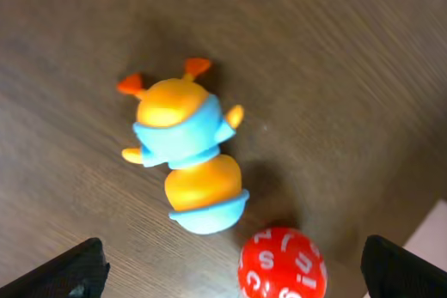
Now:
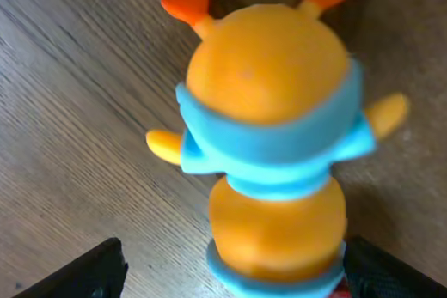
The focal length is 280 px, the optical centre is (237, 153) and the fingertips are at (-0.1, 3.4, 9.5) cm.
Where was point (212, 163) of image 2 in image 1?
[157, 155]
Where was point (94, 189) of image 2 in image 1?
[93, 204]
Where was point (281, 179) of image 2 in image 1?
[192, 152]
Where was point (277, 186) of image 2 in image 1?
[192, 157]
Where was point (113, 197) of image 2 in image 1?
[106, 207]
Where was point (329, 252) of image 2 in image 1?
[232, 186]
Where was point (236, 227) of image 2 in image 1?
[180, 188]
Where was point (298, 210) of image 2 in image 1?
[207, 166]
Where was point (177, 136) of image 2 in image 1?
[137, 149]
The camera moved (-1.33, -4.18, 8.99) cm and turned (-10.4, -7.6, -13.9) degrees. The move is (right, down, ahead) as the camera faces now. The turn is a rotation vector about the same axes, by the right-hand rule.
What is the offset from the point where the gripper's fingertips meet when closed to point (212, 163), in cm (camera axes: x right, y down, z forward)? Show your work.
In image 1: (157, 155)
Lens distortion: small
Without the rotation = (157, 155) rotated by (10.4, 7.6, 13.9) degrees = (202, 90)
Parallax in y = 90 − 163 = -73 px
Pixels from centre = 90 − 153 = -63 px
Depth = (focal length × move down − pixels from centre × move ahead) / parallax = (280 × (-4.18) − (-63) × 8.99) / (-73) = (-1170.4 − (-566.37)) / (-73) = -604.03 / (-73) = 8.3 cm
Right of the camera = (x − centre x) × depth / focal length = (212 − 237) × 8.3 / 280 = -0.7 cm
Down from the camera = (y − centre y) × depth / focal length = (163 − 153) × 8.3 / 280 = 0.3 cm
From the fingertips = (right, down, depth) − fingertips = (-0.7, 0.3, 8.3) − (-0.1, 3.4, 9.5) = (-0.6, -3.1, -1.2) cm
Is that point where the fingertips would close? no
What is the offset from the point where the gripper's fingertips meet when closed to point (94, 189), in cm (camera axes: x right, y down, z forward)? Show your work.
In image 1: (93, 204)
Lens distortion: small
Without the rotation = (93, 204) rotated by (10.4, 7.6, 13.9) degrees = (136, 122)
Parallax in y = 122 − 189 = -67 px
Pixels from centre = 122 − 153 = -31 px
Depth = (focal length × move down − pixels from centre × move ahead) / parallax = (280 × (-4.18) − (-31) × 8.99) / (-67) = (-1170.4 − (-278.69)) / (-67) = -891.71 / (-67) = 13.3 cm
Right of the camera = (x − centre x) × depth / focal length = (94 − 237) × 13.3 / 280 = -6.8 cm
Down from the camera = (y − centre y) × depth / focal length = (189 − 153) × 13.3 / 280 = 1.7 cm
From the fingertips = (right, down, depth) − fingertips = (-6.8, 1.7, 13.3) − (-0.1, 3.4, 9.5) = (-6.7, -1.7, 3.8) cm
Is that point where the fingertips would close? no
